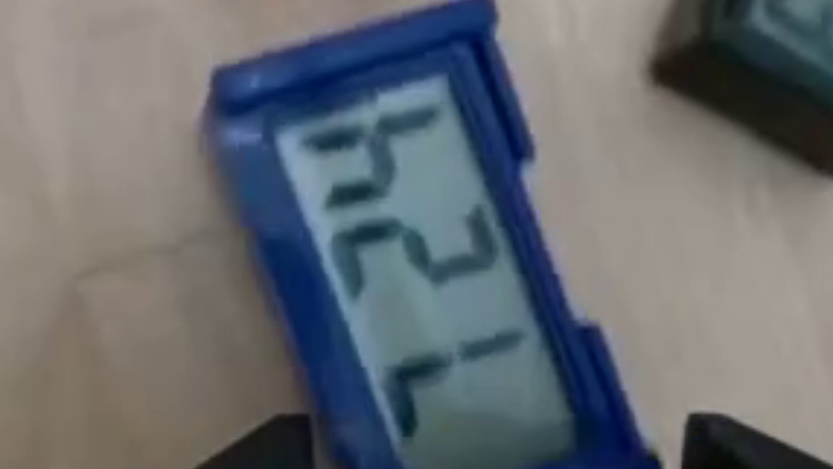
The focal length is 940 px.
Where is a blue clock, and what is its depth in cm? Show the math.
Position in the image: (365, 123)
Edge pixels: (291, 340), (546, 248)
Size in the image = √((546 - 291)² + (340 - 248)²) = 271 px
Physical size ≈ 3.2 cm
Depth = focal length × physical size / size in the image = 940 × 3.2 / 271 = 11.1 cm
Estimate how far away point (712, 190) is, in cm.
13.4
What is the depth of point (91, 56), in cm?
11.5
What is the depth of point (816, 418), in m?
0.136
